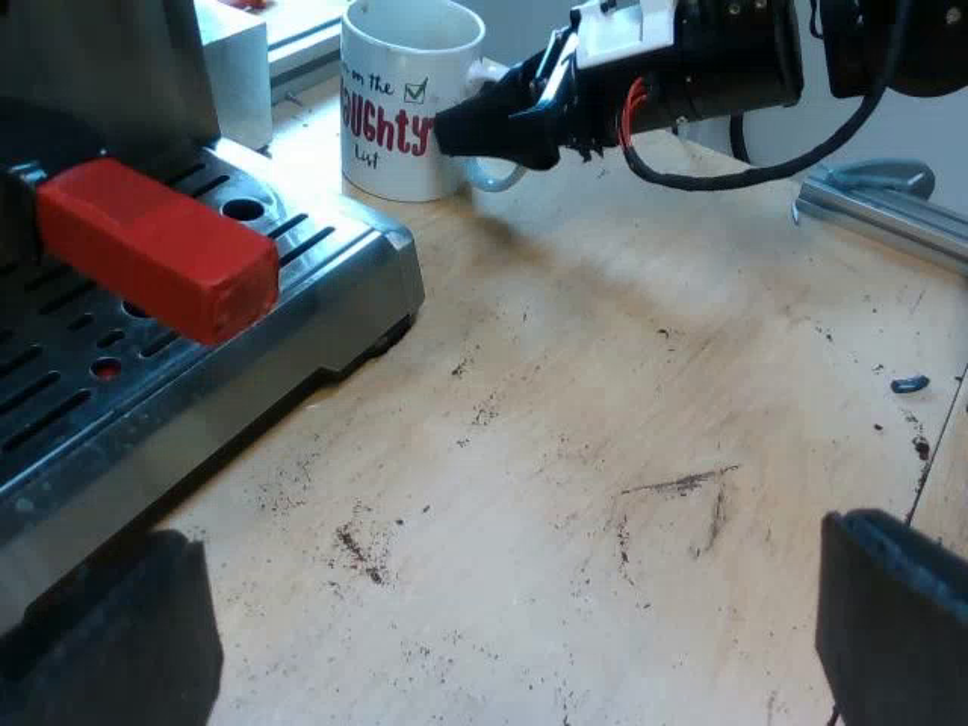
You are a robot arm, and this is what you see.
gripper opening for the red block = 24mm
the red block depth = 174mm
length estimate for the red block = 49mm
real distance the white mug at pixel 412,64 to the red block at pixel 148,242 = 354mm
